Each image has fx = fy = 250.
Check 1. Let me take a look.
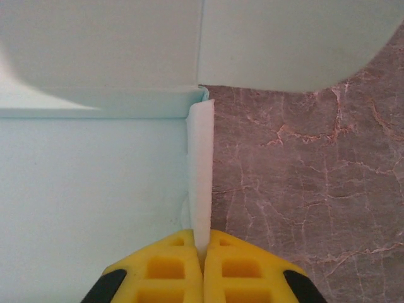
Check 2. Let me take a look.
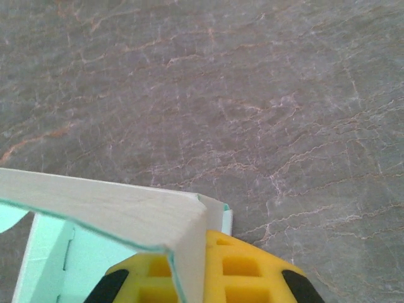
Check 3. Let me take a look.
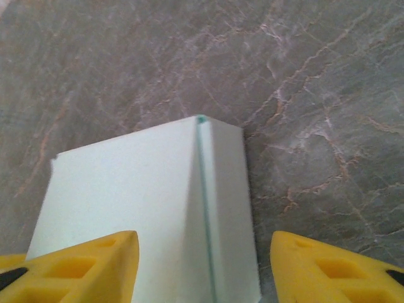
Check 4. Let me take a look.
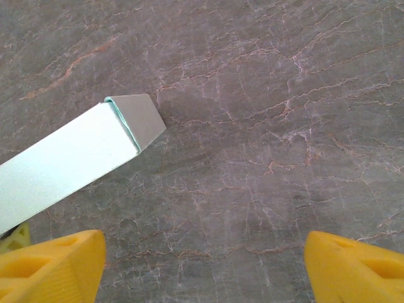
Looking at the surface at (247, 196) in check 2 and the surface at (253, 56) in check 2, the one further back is the surface at (253, 56) in check 2.
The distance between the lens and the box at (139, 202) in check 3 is 13 centimeters.
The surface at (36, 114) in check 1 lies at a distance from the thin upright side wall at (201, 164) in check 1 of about 8 centimeters.
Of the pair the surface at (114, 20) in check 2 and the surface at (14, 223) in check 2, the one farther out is the surface at (114, 20) in check 2.
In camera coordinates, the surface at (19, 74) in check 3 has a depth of 36 centimeters.
